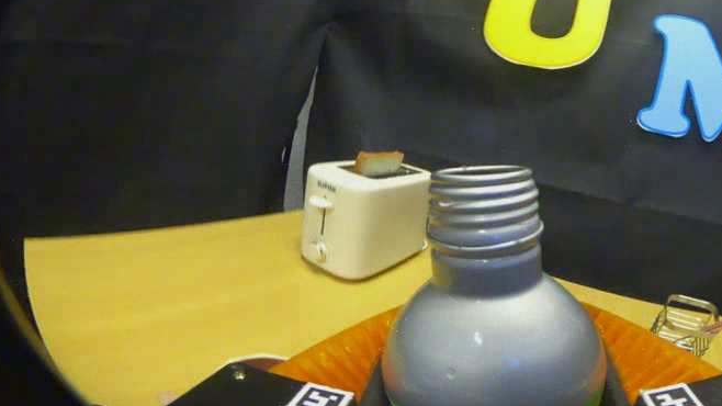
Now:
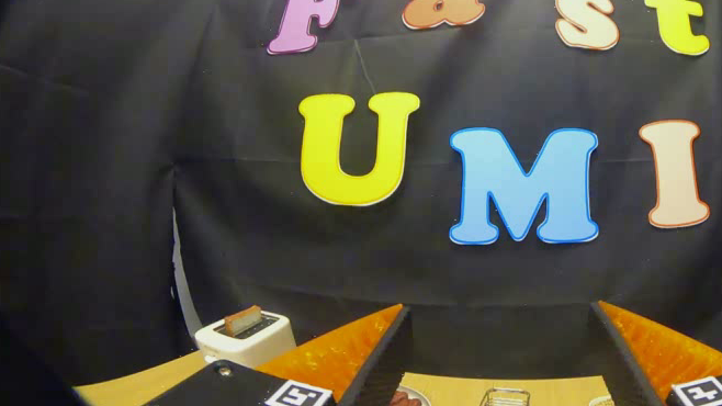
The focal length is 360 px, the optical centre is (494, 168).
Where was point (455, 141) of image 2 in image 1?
[660, 24]
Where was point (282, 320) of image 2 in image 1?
[423, 175]
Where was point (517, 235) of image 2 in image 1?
[707, 134]
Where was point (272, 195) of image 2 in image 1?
[443, 51]
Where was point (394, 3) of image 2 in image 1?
out of view
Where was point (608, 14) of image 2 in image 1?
out of view
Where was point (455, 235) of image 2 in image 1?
[644, 119]
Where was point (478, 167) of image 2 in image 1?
[680, 54]
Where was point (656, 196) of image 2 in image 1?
out of view
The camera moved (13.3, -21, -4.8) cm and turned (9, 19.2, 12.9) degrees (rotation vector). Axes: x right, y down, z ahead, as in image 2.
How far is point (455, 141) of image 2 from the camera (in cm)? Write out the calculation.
Same point in image 1: (660, 24)
Lens distortion: too large to triangulate
Estimated depth ≈ 82.8 cm
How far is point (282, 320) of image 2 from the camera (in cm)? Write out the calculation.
Same point in image 1: (423, 175)
Lens distortion: too large to triangulate
Estimated depth ≈ 59.5 cm
